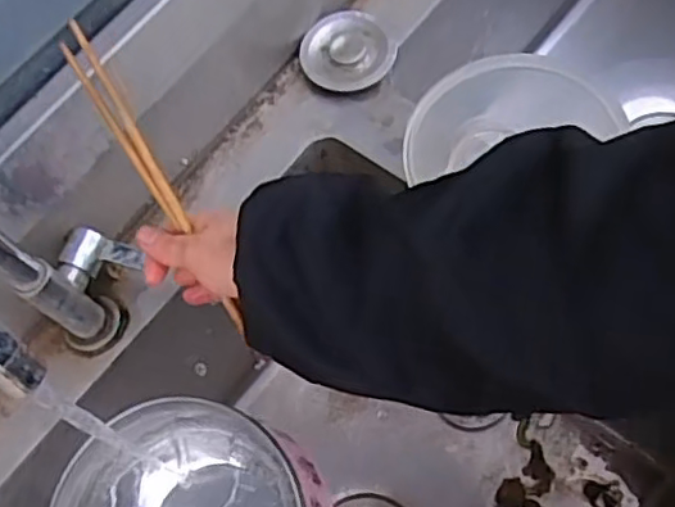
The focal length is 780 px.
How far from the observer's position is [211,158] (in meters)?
0.698

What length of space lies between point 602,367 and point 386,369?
0.430 feet

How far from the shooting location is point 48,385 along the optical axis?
2.025 ft

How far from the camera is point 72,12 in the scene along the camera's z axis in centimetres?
58.3

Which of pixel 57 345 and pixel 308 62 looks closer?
pixel 57 345

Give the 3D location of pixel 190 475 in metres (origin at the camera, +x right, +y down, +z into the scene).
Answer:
(-0.097, 0.148, 0.512)

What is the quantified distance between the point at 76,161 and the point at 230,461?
0.822 feet

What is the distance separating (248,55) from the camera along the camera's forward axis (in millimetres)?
705

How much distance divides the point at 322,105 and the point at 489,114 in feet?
0.493

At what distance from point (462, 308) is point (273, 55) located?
42.8 cm

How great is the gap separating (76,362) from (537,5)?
677mm

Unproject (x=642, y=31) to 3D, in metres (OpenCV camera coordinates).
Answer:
(0.372, -0.267, 0.959)

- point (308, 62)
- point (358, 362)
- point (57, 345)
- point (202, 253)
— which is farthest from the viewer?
point (308, 62)

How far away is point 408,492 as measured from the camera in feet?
2.560

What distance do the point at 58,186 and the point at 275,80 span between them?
226 millimetres

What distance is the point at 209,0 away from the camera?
82.4cm

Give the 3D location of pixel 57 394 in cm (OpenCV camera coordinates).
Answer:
(-21.9, 11.3, 62.0)

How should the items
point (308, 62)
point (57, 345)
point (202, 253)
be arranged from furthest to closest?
point (308, 62)
point (57, 345)
point (202, 253)

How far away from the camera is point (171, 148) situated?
0.696 meters

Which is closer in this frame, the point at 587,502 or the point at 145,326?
the point at 145,326

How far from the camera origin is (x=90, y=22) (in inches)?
23.63

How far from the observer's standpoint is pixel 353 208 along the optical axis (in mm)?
423

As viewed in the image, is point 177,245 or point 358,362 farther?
point 177,245
